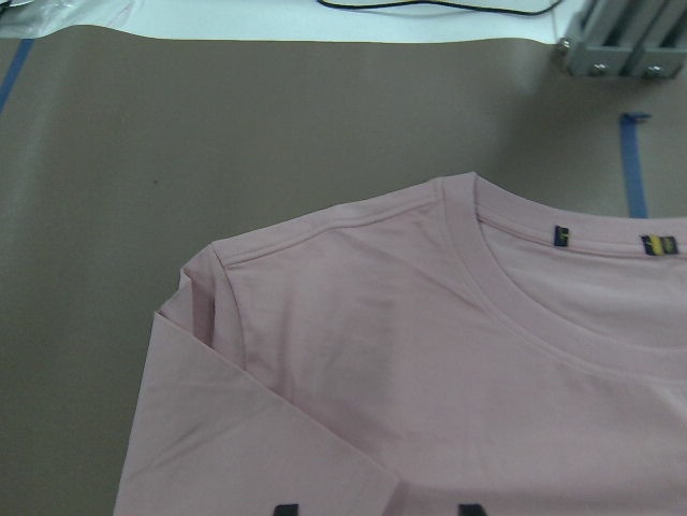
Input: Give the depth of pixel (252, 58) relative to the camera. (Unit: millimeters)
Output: It's 333 millimeters away.
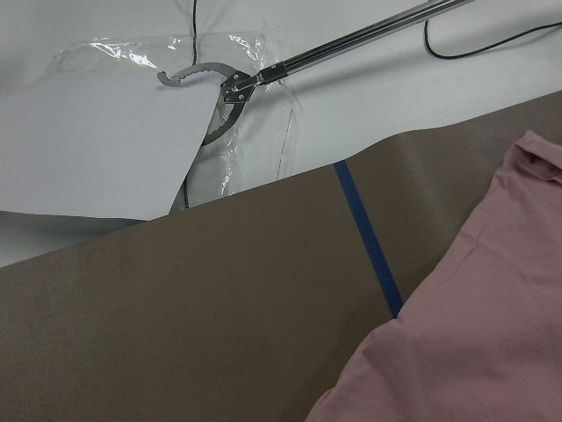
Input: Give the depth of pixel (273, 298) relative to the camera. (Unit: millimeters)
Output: It's 294 millimeters away.
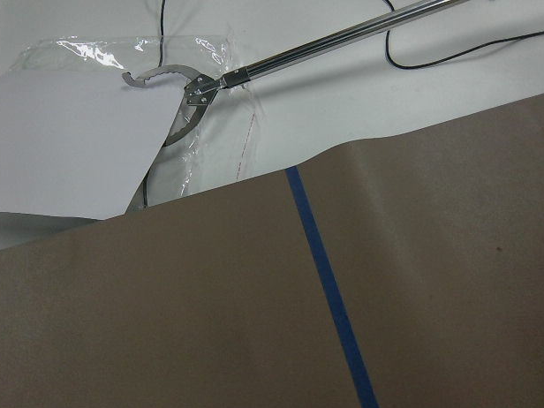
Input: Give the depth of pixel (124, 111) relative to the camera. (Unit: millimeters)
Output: It's 531 millimeters away.
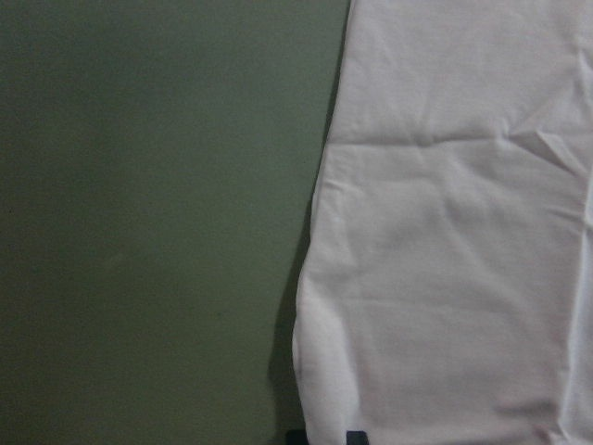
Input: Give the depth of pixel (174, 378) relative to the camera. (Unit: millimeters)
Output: It's 154 millimeters away.
